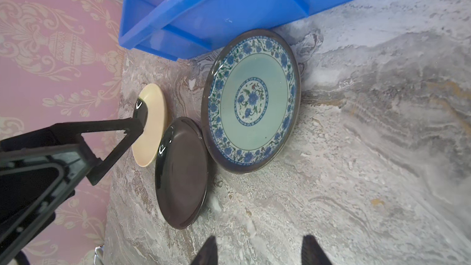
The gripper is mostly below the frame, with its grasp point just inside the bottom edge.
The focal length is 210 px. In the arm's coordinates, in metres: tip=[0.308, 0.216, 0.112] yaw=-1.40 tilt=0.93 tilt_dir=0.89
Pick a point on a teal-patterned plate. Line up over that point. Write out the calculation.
Teal-patterned plate: at (251, 101)
Where the gripper would land: (339, 215)
Gap right in the image ≈ -0.095 m
Gap up in the image ≈ 0.110 m
Image right, in the arm's axes = (cos(yaw), sin(yaw)) = (cos(-1.40), sin(-1.40)) = (0.170, -0.985)
Image up, in the arm's axes = (-sin(yaw), cos(yaw)) = (0.985, 0.170)
Move = gap right × image right + gap up × image up = -0.095 × (0.170, -0.985) + 0.110 × (0.985, 0.170) = (0.092, 0.112) m
New position = tip + move = (0.308, 0.216) + (0.092, 0.112) = (0.400, 0.328) m
Length of the move = √(0.092² + 0.112²) = 0.145 m
Lined up before moving (within 0.02 m)? 0.145 ≥ 0.02, so no
